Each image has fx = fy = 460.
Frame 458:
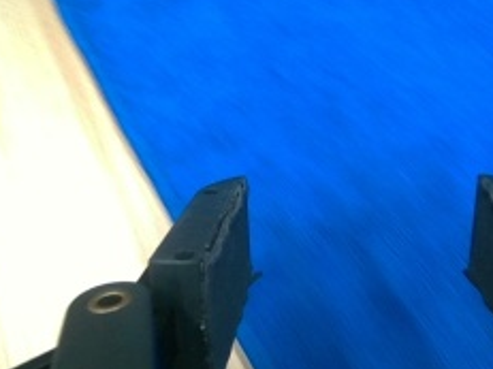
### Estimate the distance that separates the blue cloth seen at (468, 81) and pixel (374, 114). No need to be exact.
Looks like 0.04 metres.

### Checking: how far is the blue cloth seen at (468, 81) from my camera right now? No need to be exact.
That's 0.16 metres.

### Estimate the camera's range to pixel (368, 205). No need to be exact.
Maybe 0.14 metres.

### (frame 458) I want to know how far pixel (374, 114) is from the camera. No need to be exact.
It's about 0.16 metres away.

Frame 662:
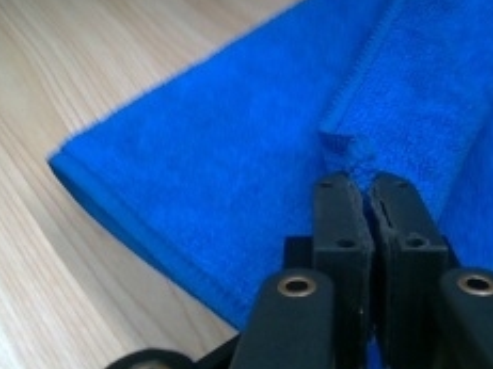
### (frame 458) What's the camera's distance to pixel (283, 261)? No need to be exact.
Estimated at 0.14 metres.

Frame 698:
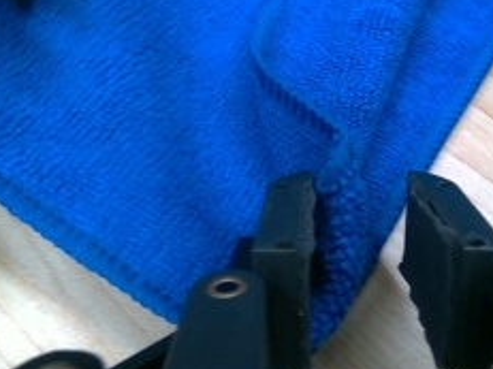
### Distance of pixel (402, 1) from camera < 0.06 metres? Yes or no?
no

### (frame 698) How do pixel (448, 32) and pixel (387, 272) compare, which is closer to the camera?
Pixel (387, 272) is closest.

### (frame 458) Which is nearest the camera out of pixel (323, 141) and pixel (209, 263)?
Pixel (209, 263).

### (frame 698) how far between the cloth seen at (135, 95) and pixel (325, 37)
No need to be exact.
Estimated: 0.05 metres.

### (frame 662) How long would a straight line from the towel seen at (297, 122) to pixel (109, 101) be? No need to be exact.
The distance is about 0.07 metres.

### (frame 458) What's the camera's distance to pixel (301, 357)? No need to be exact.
0.12 metres or so.

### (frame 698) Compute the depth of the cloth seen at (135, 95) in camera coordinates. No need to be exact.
Depth: 0.11 metres.

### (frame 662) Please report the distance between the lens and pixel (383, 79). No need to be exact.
It's 0.17 metres away.

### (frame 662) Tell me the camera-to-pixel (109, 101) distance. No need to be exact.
Around 0.19 metres.

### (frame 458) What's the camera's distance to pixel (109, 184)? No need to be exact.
Roughly 0.15 metres from the viewpoint.

